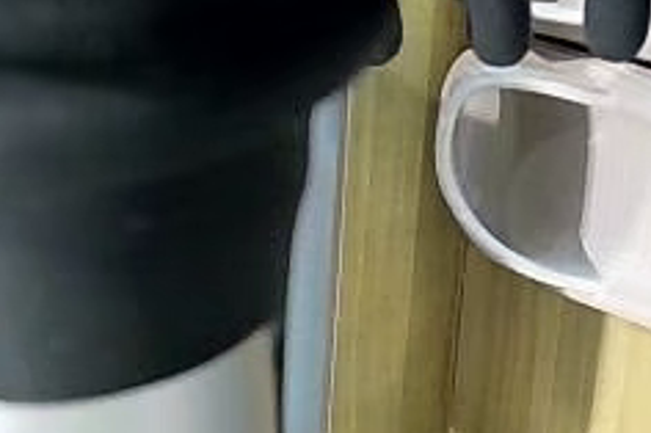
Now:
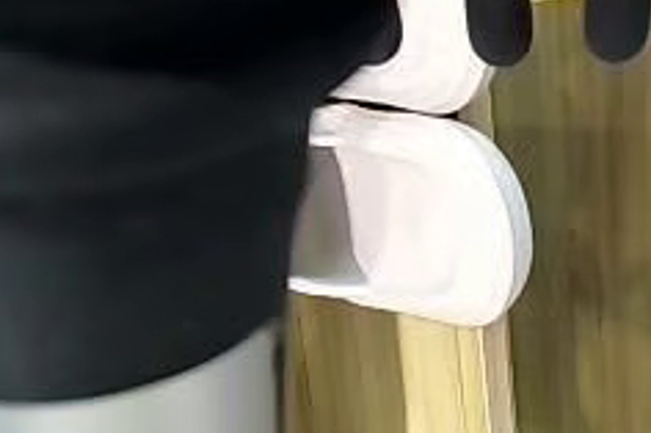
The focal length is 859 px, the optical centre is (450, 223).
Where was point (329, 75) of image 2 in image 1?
on the gripper
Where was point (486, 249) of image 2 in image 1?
out of view
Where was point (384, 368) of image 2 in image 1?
[569, 370]
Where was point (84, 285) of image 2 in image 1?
on the gripper
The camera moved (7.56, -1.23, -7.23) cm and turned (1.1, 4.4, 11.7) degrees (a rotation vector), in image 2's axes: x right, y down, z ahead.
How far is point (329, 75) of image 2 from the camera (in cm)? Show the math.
Same point in image 1: it moves with the camera, so can't triangulate
Estimated depth ~ 6.1 cm
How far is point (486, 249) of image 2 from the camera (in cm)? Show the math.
Same point in image 1: out of view, so can't triangulate
Estimated depth ~ 35.0 cm
